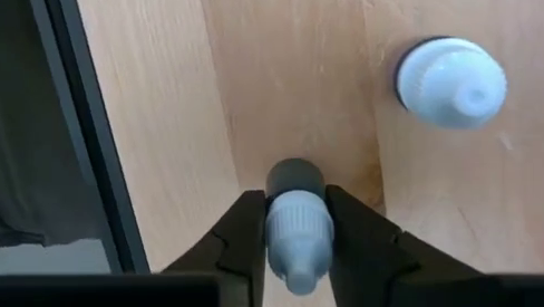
**Question:** Quick one: pixel [491, 142] nearer the lens than pixel [23, 204]? Yes or no?
**Answer:** yes

**Question:** What's the distance between pixel [536, 69] and pixel [159, 137]? Measure in cm. Use a full sentence.
**Answer:** The direct distance between pixel [536, 69] and pixel [159, 137] works out to 11.0 cm.

**Question:** Given pixel [349, 205] and pixel [159, 137], return the one farther from the camera. Use a full sentence.
**Answer:** Ranking pixel [349, 205] and pixel [159, 137] by depth, the farther comes out as pixel [159, 137].

**Question:** Work out how far pixel [447, 141] is from the camera's viewpoint. Measure in cm. Use a full sentence.
**Answer:** Pixel [447, 141] has a depth from the camera of 10.2 cm.

**Question:** What's the z-distance of pixel [413, 229] from the camera? Measure in cm. Use a full sentence.
**Answer:** The camera depth at pixel [413, 229] is 11.2 cm.

